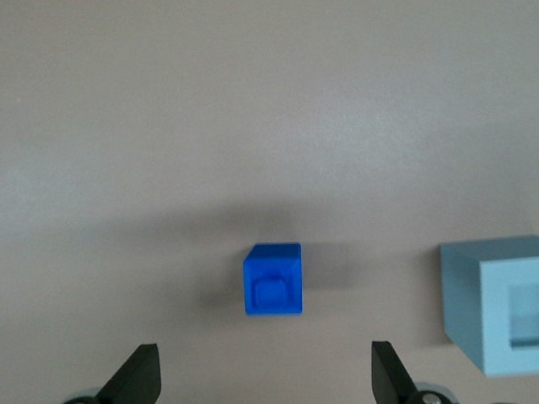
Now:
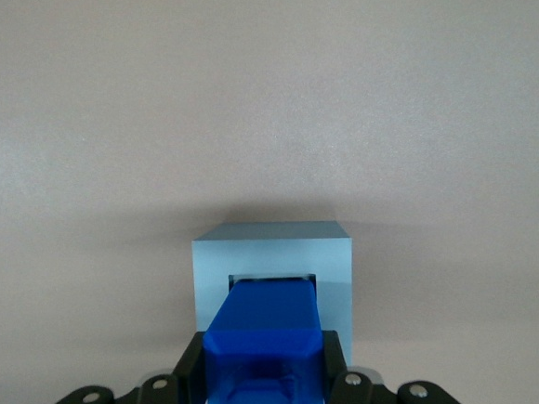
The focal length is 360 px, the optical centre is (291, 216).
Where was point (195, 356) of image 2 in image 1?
on the gripper
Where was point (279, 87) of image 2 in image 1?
[486, 137]
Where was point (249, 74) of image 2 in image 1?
[462, 128]
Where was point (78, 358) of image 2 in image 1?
[319, 369]
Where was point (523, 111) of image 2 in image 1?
out of view
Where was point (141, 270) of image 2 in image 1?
[373, 293]
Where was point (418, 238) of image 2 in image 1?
out of view
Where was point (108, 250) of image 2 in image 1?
[345, 278]
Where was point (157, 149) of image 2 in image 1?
[387, 193]
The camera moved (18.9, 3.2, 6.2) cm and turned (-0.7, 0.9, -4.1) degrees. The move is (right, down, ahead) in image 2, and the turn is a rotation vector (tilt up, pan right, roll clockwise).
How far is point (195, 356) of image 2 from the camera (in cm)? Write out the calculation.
In image 1: it moves with the camera, so can't triangulate
Estimated depth ≈ 12.8 cm
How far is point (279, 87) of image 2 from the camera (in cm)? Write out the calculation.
In image 1: (486, 137)
Lens distortion: small
Without the rotation = (486, 137) rotated by (0.7, -0.9, 4.1) degrees = (484, 147)
Disparity in x = 484 - 279 = 205 px
Pixels from centre = 484 - 291 = 193 px
Depth = (focal length · move right - pixels from centre · move ahead) / disparity = (360 · 18.9 - 193 · 6.2) / 205 = (6804 - 1196.6) / 205 = 5607.4 / 205 = 27.4 cm
